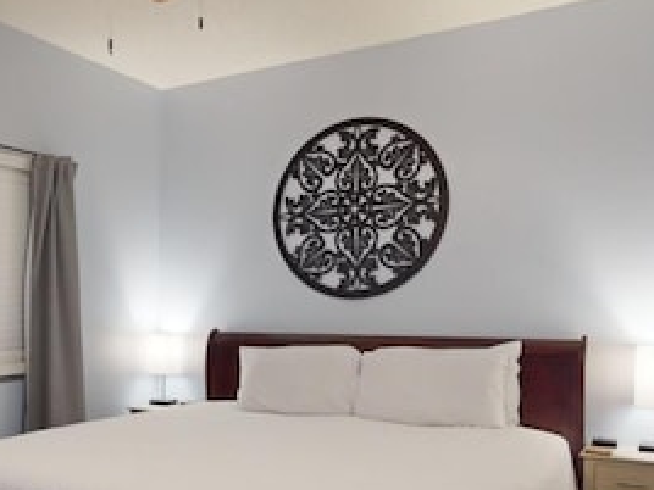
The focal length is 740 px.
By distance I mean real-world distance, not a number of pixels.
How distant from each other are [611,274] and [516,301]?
1.31ft

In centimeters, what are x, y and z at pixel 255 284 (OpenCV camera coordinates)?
(-43, 23, 432)

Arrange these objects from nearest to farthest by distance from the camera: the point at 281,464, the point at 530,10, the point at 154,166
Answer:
the point at 281,464 → the point at 530,10 → the point at 154,166

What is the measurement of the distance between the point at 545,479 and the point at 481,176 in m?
1.70

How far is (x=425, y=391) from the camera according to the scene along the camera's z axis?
3.40 meters

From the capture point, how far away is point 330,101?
4.24 meters

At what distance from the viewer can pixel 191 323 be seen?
4468mm

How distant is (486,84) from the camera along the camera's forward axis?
3947mm

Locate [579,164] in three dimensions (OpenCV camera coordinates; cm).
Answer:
(109, -34, 377)

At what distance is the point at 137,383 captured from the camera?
14.2 feet

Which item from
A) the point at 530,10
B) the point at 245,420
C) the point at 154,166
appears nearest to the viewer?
the point at 245,420

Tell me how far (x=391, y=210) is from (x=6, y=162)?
1977 millimetres

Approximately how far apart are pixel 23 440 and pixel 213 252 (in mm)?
2095

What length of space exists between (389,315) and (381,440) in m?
1.14

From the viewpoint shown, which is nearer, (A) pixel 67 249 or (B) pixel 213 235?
(A) pixel 67 249

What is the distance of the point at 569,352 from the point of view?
11.7 feet

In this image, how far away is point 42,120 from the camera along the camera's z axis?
12.1 feet

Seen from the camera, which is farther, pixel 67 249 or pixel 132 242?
pixel 132 242

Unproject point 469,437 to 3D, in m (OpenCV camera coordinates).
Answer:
(0.54, 0.77, 3.07)

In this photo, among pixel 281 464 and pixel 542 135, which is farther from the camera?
pixel 542 135

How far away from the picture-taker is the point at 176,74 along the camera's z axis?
14.6 feet

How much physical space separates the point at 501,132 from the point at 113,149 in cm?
206

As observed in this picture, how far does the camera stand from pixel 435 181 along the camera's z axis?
398cm
